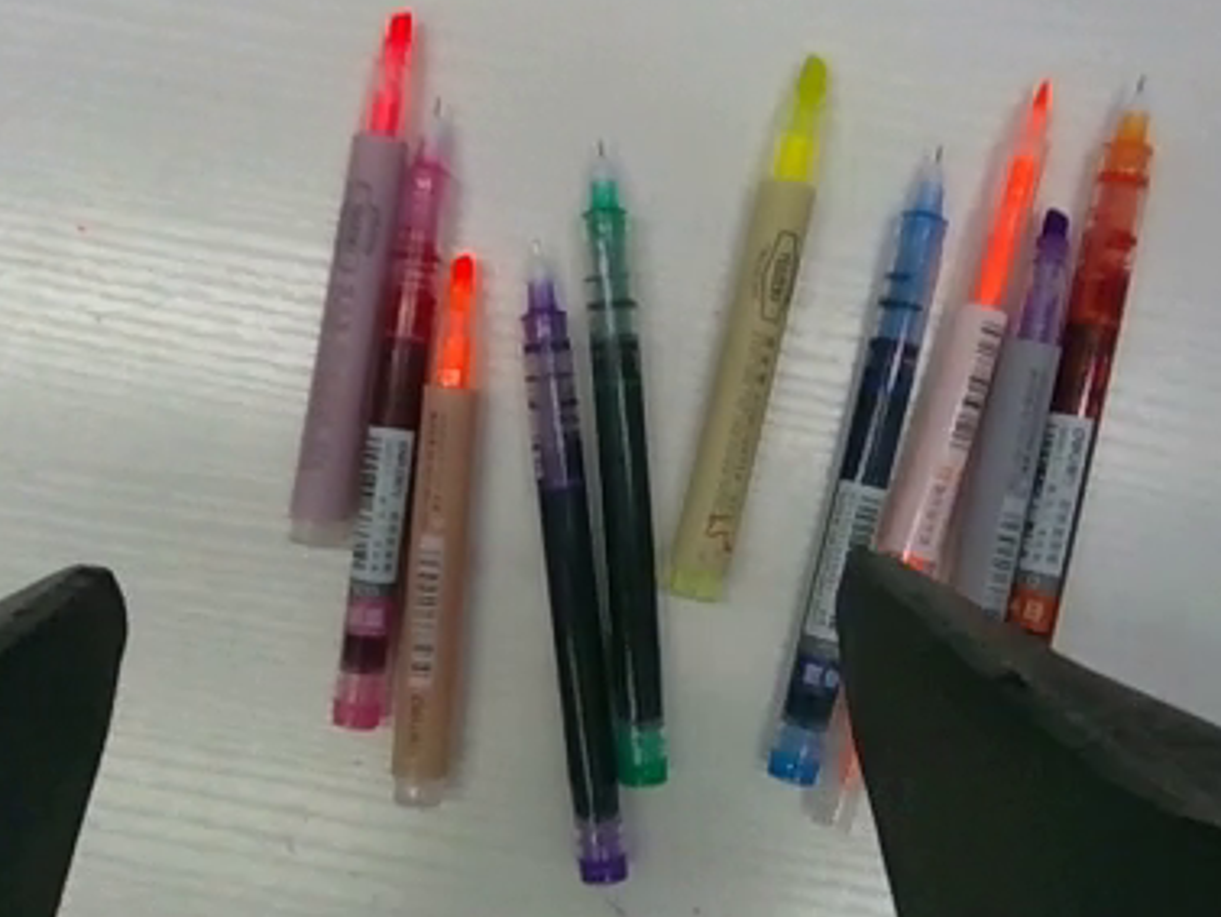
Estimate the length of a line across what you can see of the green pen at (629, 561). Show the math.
Real span ≈ 12.3 cm
Edge pixels: (602, 147), (644, 787)
Span in the image = √((644 − 602)² + (787 − 147)²) = 641 px
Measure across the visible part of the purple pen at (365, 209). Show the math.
Real span ≈ 10.4 cm
Edge pixels: (318, 542), (392, 19)
Span in the image = √((392 − 318)² + (542 − 19)²) = 528 px
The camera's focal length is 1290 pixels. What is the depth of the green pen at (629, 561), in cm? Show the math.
Depth = focal length × real span ÷ span in the image = 1290 × 12.3 ÷ 641 = 24.8 cm
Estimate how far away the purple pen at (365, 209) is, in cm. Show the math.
Depth = focal length × real span ÷ span in the image = 1290 × 10.4 ÷ 528 = 25.4 cm
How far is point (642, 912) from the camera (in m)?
0.246
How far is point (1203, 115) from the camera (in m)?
0.239
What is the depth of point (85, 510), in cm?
25.9
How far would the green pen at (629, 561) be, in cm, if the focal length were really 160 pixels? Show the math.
Depth = focal length × real span ÷ span in the image = 160 × 12.3 ÷ 641 = 3.1 cm
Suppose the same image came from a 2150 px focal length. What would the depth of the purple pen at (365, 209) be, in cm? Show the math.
Depth = focal length × real span ÷ span in the image = 2150 × 10.4 ÷ 528 = 42.3 cm
